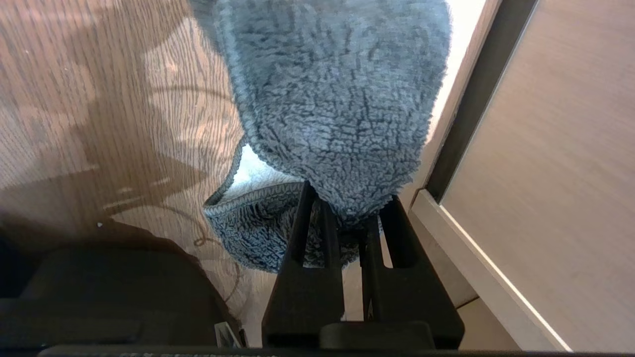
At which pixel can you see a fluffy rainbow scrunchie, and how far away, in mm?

I can't find the fluffy rainbow scrunchie in this picture.

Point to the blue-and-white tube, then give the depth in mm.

I don't see a blue-and-white tube.

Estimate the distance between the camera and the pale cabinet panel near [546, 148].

The camera is 427 millimetres from the pale cabinet panel near [546, 148].

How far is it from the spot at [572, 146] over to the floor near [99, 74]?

Best guess: 573 millimetres.

